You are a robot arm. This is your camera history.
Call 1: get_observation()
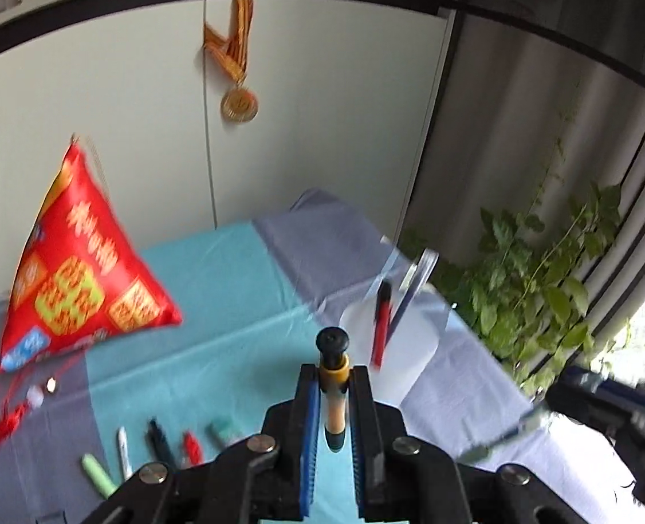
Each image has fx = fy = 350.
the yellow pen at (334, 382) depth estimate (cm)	11.3
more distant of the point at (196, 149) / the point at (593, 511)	point at (196, 149)
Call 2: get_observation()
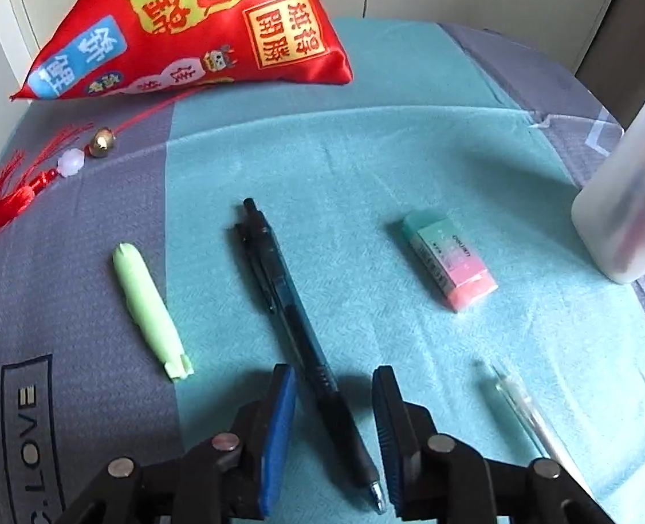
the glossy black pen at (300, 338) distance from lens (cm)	12.9
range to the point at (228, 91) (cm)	21.2
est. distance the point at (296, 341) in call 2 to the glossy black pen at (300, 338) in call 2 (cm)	0.2
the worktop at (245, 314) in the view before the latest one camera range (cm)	36.9
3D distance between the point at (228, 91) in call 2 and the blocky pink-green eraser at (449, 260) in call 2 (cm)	17.8
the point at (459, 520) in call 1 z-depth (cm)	5.0
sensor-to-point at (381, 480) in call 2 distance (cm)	10.5
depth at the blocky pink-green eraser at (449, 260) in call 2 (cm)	14.1
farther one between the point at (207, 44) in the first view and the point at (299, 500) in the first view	point at (207, 44) in the first view
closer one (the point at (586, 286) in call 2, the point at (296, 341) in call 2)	point at (296, 341) in call 2
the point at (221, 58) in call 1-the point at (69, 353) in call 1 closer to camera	point at (69, 353) in call 1
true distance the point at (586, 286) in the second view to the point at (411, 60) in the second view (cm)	21.3
